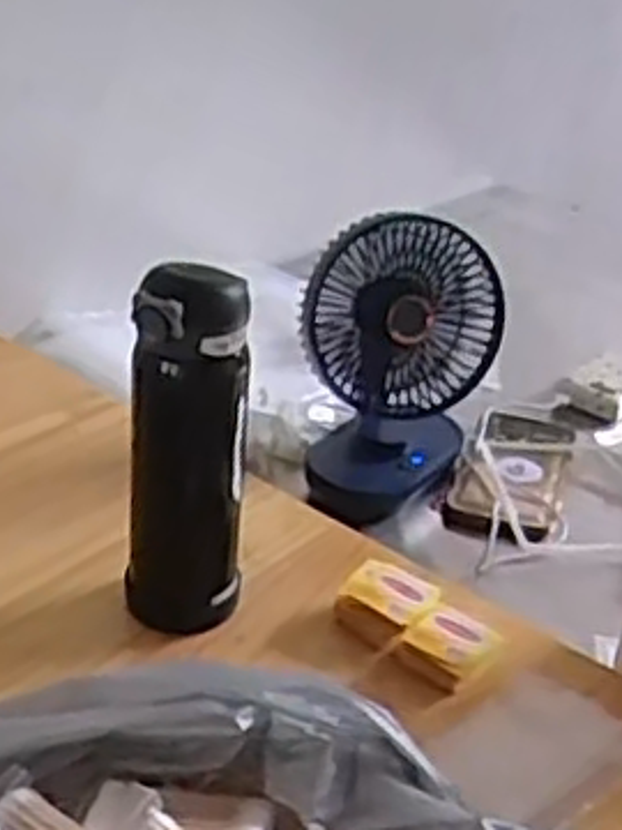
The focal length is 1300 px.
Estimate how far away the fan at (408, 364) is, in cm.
94.1
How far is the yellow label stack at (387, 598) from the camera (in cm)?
76.7
